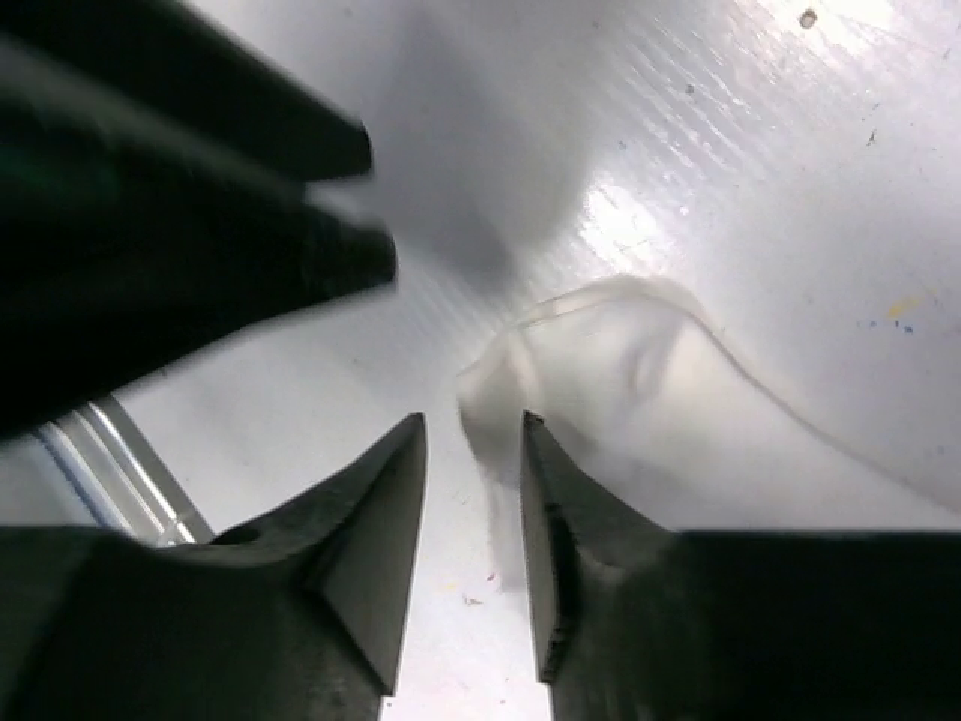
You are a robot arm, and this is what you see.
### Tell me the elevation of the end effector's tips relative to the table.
1.9 cm

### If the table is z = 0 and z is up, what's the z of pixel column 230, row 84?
5.1 cm

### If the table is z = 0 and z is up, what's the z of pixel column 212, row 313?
7.2 cm

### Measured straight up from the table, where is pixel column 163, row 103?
6.0 cm

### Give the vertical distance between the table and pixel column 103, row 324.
8.6 cm

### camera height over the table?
13.4 cm

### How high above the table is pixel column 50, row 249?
9.3 cm

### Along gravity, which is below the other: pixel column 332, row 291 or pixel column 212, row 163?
pixel column 332, row 291

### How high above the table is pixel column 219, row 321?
7.1 cm

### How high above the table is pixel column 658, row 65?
0.0 cm

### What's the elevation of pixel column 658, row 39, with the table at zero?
0.0 cm

